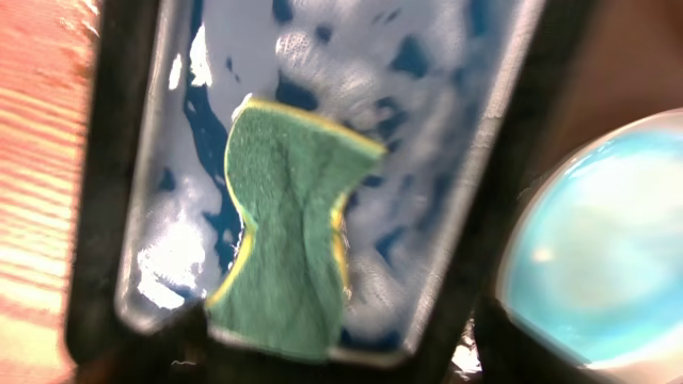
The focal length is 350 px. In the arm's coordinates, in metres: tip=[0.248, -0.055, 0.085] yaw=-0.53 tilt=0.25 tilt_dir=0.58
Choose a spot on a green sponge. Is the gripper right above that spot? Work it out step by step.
Green sponge: pixel (288, 235)
Going straight down, the gripper lands at: (323, 230)
Error right in the image ~ -0.015 m
Error up in the image ~ -0.002 m
Image right, in the arm's axes = (cos(yaw), sin(yaw)) = (cos(-0.53), sin(-0.53)) = (0.863, -0.506)
Image up, in the arm's axes = (-sin(yaw), cos(yaw)) = (0.506, 0.863)
Move = error right * image right + error up * image up = -0.015 * (0.863, -0.506) + (-0.002) * (0.506, 0.863) = (-0.014, 0.006) m
Target = tip + move = (0.248, -0.055) + (-0.014, 0.006) = (0.234, -0.049) m
Length of the move = sqrt((-0.014)**2 + 0.006**2) = 0.015 m
Lined up (within 0.02 m)? 0.015 < 0.02, so yes
